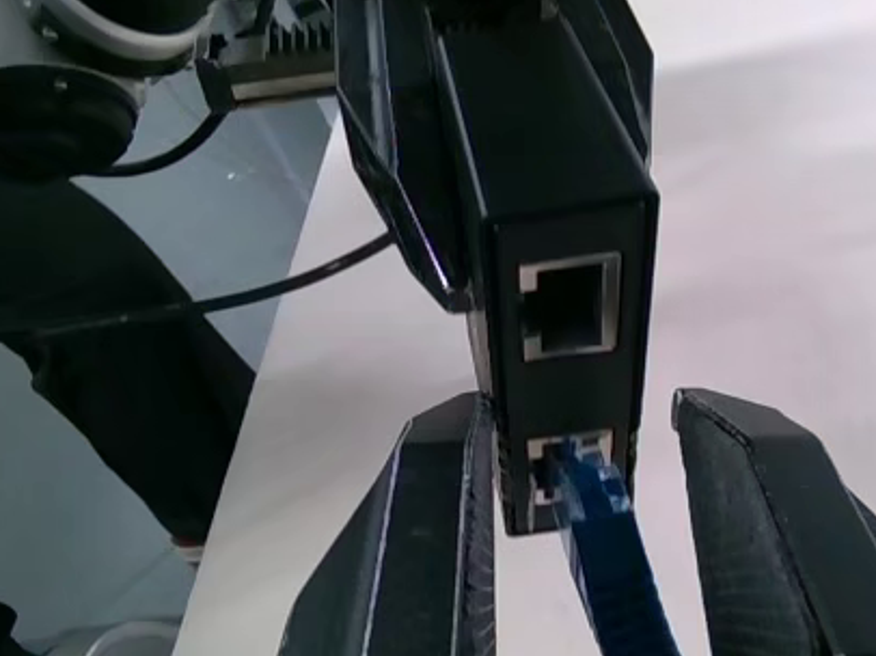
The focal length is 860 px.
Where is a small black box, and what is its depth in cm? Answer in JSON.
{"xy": [559, 272], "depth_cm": 9.3}
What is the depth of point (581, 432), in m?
0.11
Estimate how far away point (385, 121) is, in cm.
10.7
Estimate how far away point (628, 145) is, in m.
0.09
